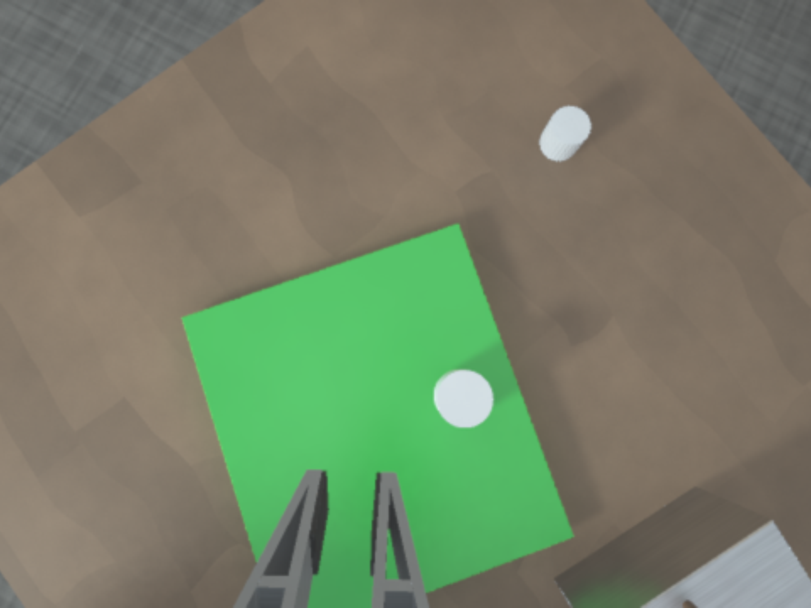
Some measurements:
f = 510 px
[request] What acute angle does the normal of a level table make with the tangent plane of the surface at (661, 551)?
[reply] 0 deg
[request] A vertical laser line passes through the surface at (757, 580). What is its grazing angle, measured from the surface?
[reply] 90 deg
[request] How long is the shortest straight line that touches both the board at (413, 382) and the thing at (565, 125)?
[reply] 6.2 cm
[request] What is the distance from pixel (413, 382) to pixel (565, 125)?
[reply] 14.7 cm
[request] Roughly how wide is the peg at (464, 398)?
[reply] 2.5 cm
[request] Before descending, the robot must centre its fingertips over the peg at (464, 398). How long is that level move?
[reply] 4.2 cm
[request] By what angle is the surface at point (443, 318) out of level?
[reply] 0 deg
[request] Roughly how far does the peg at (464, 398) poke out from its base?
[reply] 2.1 cm
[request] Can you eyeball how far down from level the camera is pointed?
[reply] 84 deg
